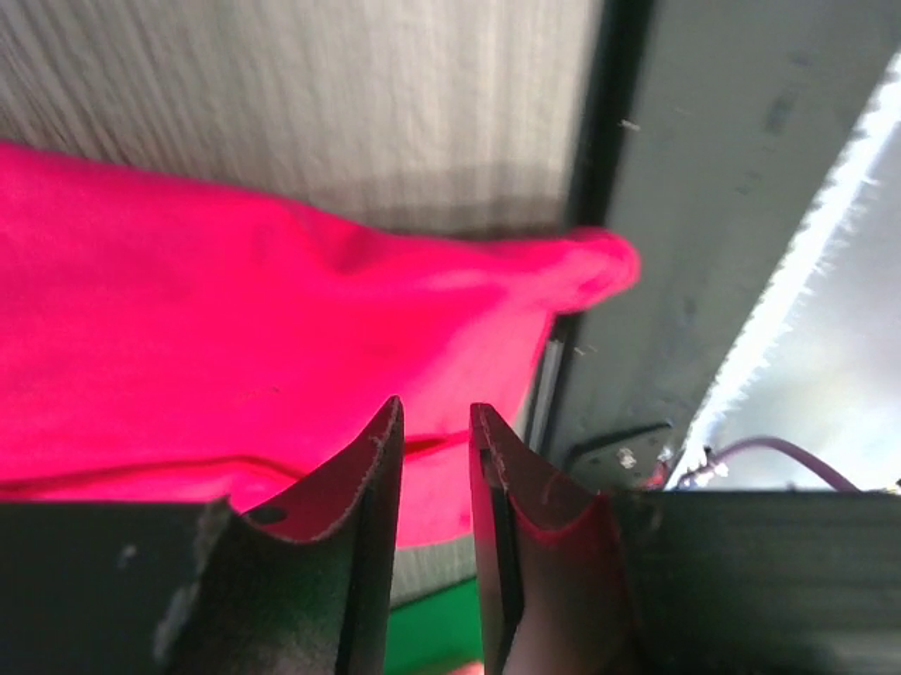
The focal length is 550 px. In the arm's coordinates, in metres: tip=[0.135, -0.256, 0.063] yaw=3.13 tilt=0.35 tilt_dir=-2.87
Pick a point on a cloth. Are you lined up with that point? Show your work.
Cloth: pixel (204, 338)
Going straight down, the gripper lands at: (395, 308)
Offset right in the image: about -0.059 m
Offset up in the image: about -0.001 m
Image right, in the arm's axes = (cos(yaw), sin(yaw)) = (cos(3.13), sin(3.13)) = (-1.000, 0.012)
Image up, in the arm's axes = (-sin(yaw), cos(yaw)) = (-0.012, -1.000)
Move = offset right * image right + offset up * image up = -0.059 * (-1.000, 0.012) + (-0.001) * (-0.012, -1.000) = (0.059, 0.000) m
New position = tip + move = (0.135, -0.256) + (0.059, 0.000) = (0.194, -0.256) m
Length of the move = sqrt(0.059^2 + 0.000^2) = 0.059 m
Lined up (within 0.02 m)? 0.059 >= 0.02, so no
